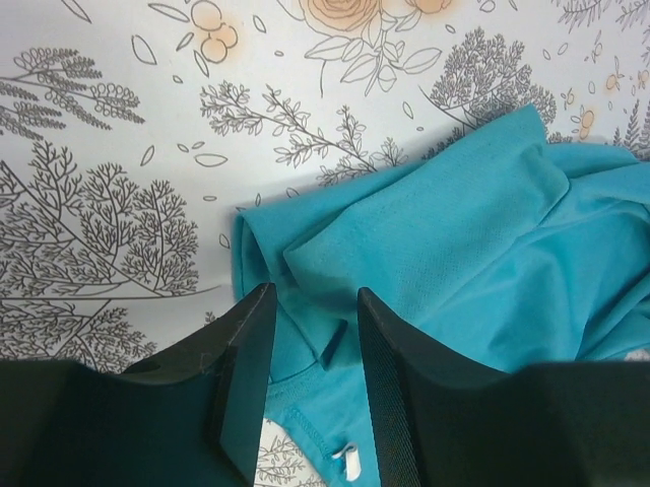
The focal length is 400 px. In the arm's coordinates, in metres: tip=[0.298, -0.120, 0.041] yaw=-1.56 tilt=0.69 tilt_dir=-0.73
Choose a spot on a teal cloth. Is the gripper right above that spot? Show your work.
Teal cloth: pixel (504, 244)
Spot straight below the gripper: (306, 289)
Offset right in the image: about 0.108 m
Offset up in the image: about 0.000 m
Image right, in the arm's axes = (cos(yaw), sin(yaw)) = (cos(-1.56), sin(-1.56)) = (0.011, -1.000)
Image up, in the arm's axes = (-sin(yaw), cos(yaw)) = (1.000, 0.011)
Move = offset right * image right + offset up * image up = 0.108 * (0.011, -1.000) + 0.000 * (1.000, 0.011) = (0.001, -0.108) m
New position = tip + move = (0.298, -0.120) + (0.001, -0.108) = (0.299, -0.228) m
Distance to move = sqrt(0.001^2 + (-0.108)^2) = 0.108 m
Lined up (within 0.02 m)? 0.108 >= 0.02, so no
